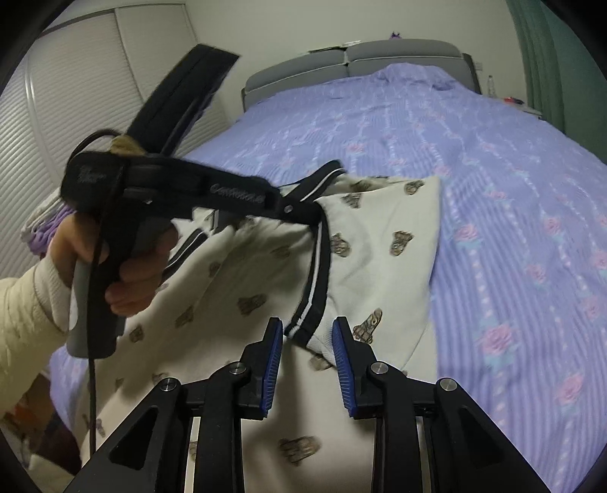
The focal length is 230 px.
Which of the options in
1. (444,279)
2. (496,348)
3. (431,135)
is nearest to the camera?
(496,348)

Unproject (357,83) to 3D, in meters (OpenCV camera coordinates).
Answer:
(0.288, -1.005, 1.026)

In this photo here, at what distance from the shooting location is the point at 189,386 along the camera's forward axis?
66 millimetres

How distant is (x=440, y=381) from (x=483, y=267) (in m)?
0.10

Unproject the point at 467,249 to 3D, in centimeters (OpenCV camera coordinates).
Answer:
(11.0, -0.8, 13.4)

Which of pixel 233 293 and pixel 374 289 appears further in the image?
pixel 233 293

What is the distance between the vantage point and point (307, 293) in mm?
148

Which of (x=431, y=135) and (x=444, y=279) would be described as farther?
(x=431, y=135)

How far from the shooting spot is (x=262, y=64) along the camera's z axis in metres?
1.53

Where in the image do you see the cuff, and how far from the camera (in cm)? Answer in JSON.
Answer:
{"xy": [317, 273], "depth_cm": 15.5}

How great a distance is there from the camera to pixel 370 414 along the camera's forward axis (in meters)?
0.06

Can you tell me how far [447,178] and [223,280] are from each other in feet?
0.75

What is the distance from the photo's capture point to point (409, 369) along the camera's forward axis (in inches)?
3.98

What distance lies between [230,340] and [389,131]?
0.37 m

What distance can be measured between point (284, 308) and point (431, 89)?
1.06 m

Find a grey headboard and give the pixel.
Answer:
[379,57]

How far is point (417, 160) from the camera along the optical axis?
0.752 feet

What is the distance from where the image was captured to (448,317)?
10.9 cm

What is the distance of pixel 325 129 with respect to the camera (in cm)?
40.4

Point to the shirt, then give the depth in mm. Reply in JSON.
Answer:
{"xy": [379, 247], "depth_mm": 163}
